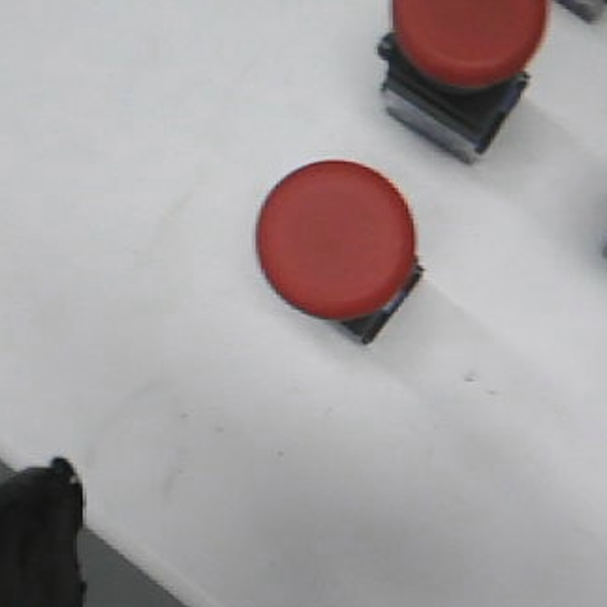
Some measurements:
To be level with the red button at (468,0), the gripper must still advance 137 millimetres.
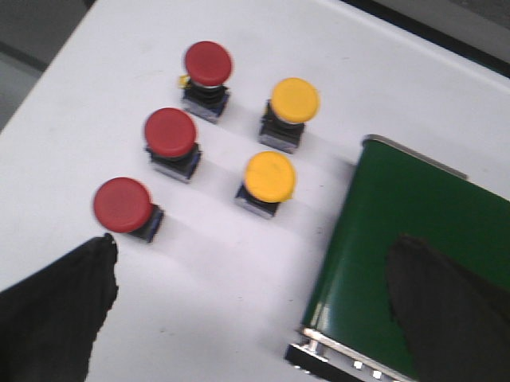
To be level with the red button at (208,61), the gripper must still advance 220 millimetres.
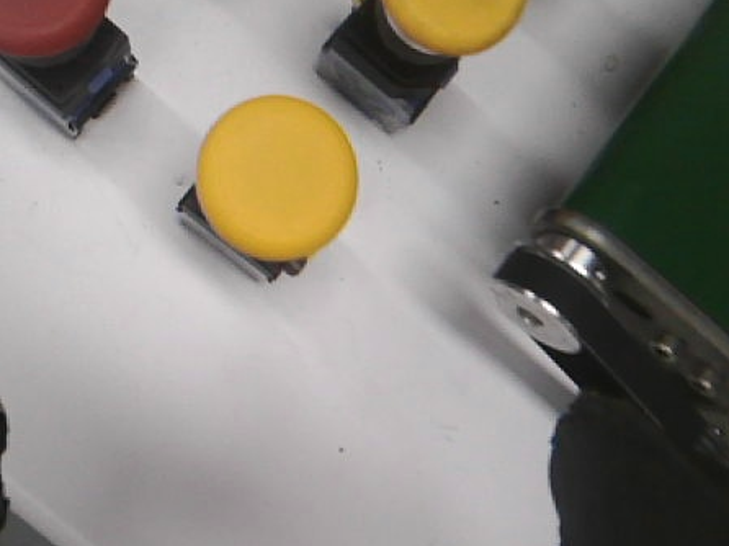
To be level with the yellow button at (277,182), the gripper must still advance 87 millimetres.
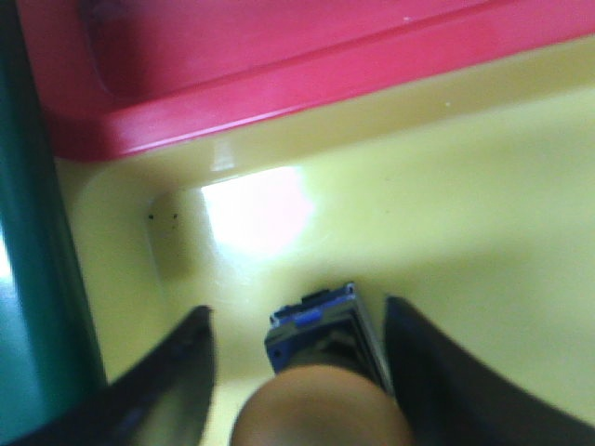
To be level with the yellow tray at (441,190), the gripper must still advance 57 millimetres.
